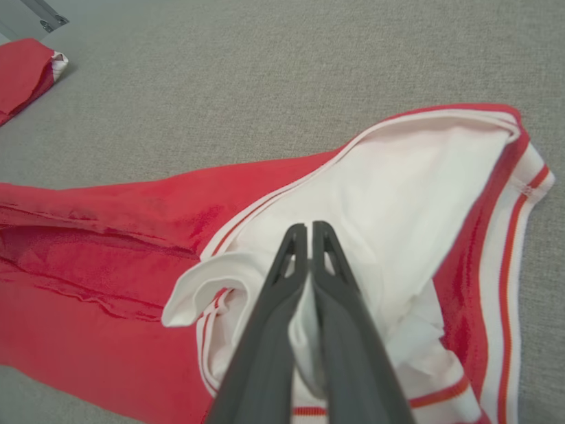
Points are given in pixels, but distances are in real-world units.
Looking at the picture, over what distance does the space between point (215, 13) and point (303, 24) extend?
0.115m

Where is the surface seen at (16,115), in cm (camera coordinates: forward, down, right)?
(42.2, -12.2, -33.4)

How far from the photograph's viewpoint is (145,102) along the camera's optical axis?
310 millimetres

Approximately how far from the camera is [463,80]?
187 mm

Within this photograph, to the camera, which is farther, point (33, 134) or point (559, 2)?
point (33, 134)

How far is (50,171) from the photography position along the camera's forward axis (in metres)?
0.331

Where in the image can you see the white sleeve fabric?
(379, 207)

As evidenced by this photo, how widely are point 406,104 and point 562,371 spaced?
149 millimetres

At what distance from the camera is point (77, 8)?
0.861m

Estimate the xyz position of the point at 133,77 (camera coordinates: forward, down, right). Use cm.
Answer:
(33.8, -13.5, -15.0)

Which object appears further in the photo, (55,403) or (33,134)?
(33,134)

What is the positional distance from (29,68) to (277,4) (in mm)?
321

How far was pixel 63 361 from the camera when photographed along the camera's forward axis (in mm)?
238

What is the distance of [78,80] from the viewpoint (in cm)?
38.9

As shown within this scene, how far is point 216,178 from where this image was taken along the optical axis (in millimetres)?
226

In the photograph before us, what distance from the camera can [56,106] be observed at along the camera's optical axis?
1.257 ft

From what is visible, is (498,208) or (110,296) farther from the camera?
(110,296)

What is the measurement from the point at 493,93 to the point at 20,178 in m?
0.425
